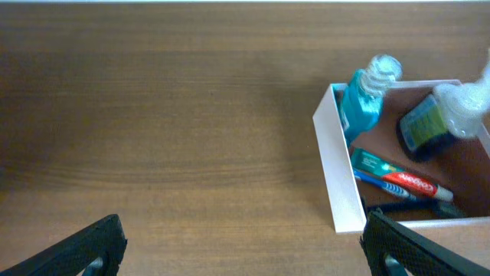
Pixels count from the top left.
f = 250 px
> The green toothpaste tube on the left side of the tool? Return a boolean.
false
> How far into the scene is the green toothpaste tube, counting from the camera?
around 38.7 centimeters
